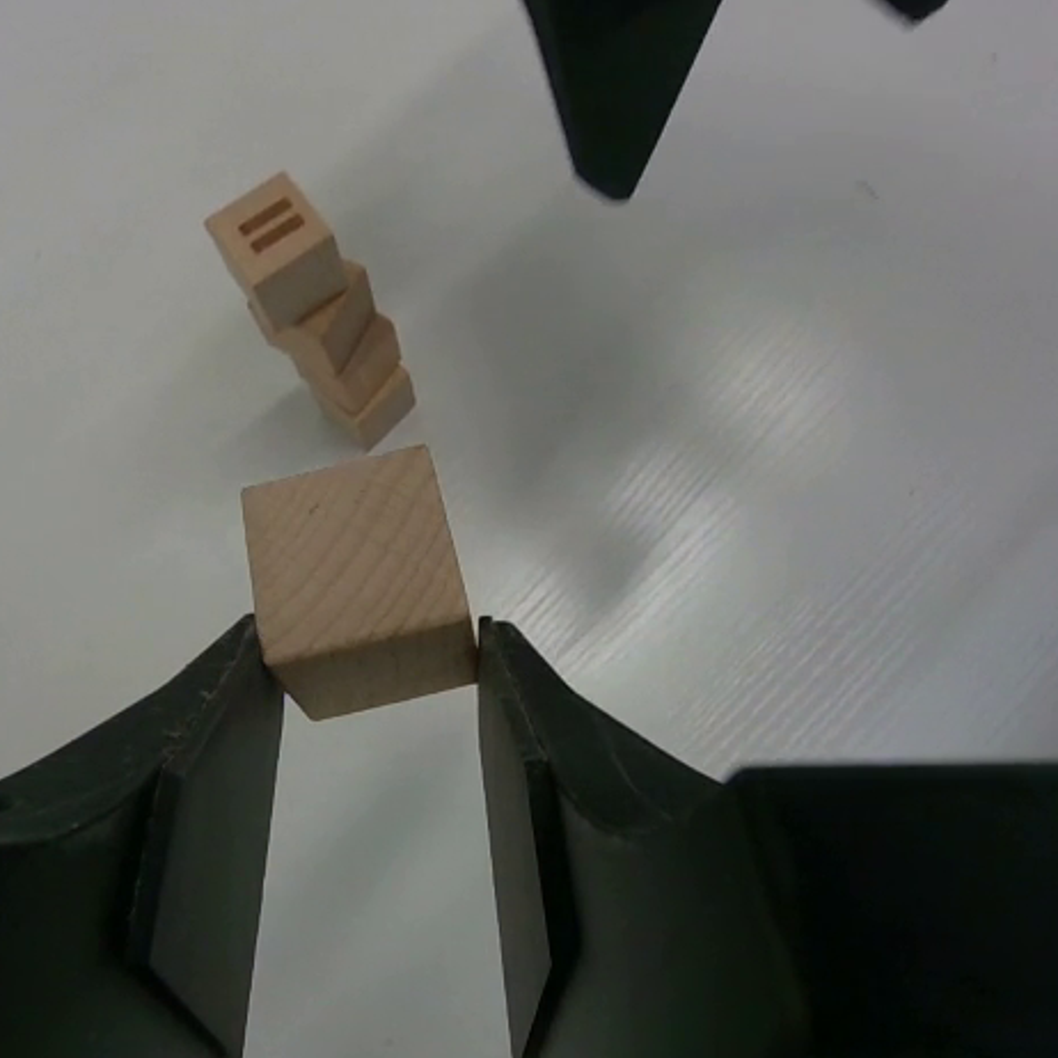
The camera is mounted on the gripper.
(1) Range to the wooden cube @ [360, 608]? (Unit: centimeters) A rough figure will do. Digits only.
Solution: 12
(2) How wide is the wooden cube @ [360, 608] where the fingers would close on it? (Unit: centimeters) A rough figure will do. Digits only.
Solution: 3
